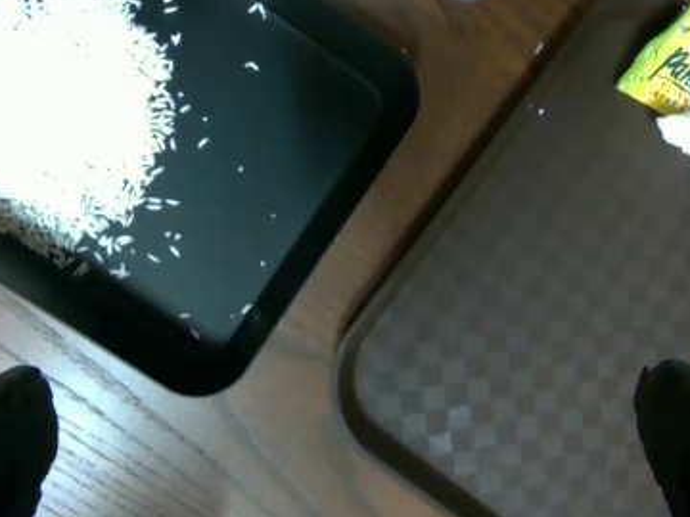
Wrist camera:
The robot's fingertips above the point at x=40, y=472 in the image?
Yes.

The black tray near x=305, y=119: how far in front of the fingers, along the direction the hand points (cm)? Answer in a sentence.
Counting only the direction the gripper points, the black tray near x=305, y=119 is ahead of the jaw tips by 23.5 centimetres.

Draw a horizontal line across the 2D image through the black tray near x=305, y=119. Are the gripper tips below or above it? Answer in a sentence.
In the 2D image, the gripper tips are below the black tray near x=305, y=119.

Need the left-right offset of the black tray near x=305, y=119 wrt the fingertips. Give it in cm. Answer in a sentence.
To line the gripper up with the black tray near x=305, y=119, it needs to move 1.9 centimetres to the left.

